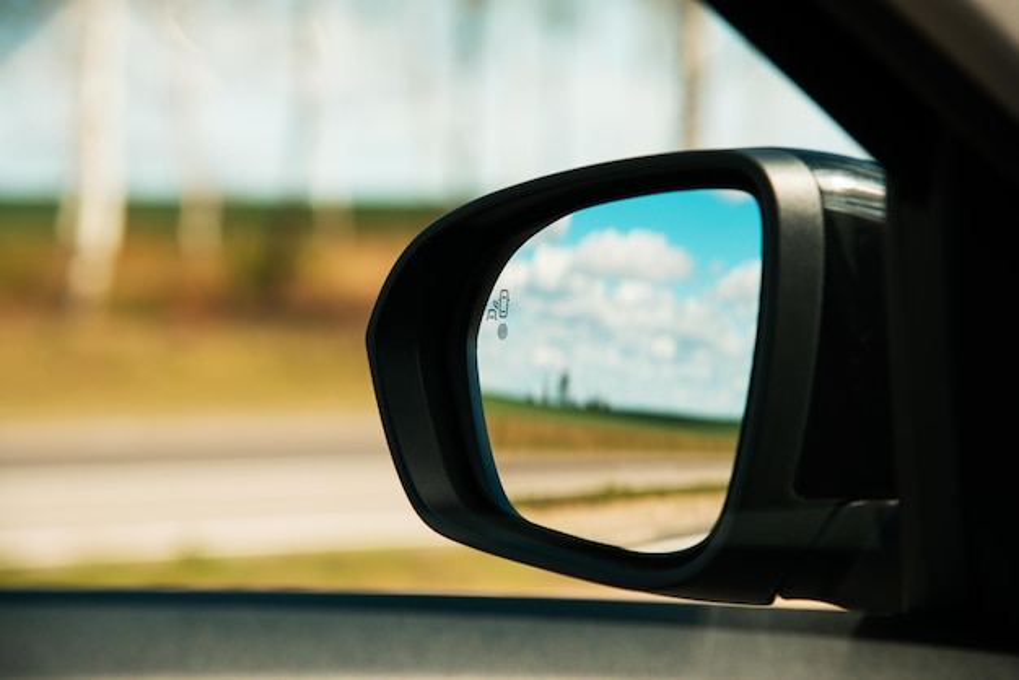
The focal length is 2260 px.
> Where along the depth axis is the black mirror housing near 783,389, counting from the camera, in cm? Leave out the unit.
82.2
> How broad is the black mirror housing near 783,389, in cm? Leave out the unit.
19.7
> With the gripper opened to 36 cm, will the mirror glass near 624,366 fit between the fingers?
yes
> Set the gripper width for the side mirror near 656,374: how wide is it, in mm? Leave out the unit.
220
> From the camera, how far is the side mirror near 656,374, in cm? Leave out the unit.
98.5
